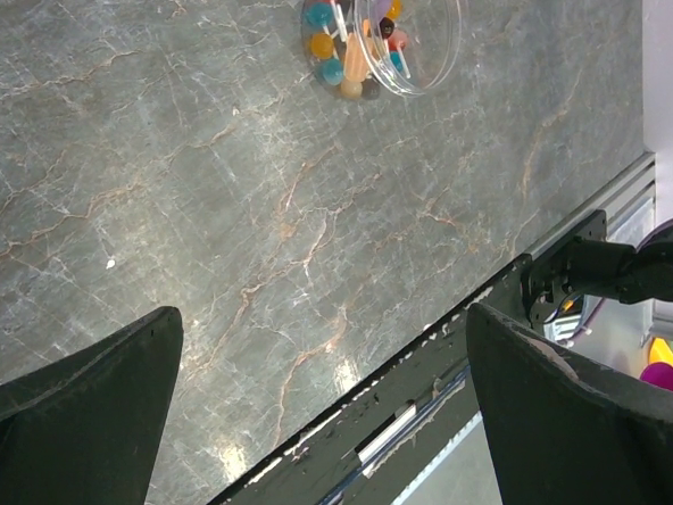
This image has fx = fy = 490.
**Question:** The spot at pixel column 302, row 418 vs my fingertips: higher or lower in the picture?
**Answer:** The spot at pixel column 302, row 418 is lower in the picture.

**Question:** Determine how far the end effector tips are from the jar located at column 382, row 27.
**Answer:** That's about 9.3 in.

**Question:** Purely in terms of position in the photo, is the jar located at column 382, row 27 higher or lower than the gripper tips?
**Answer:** In the photo, the jar located at column 382, row 27 appears higher than the gripper tips.

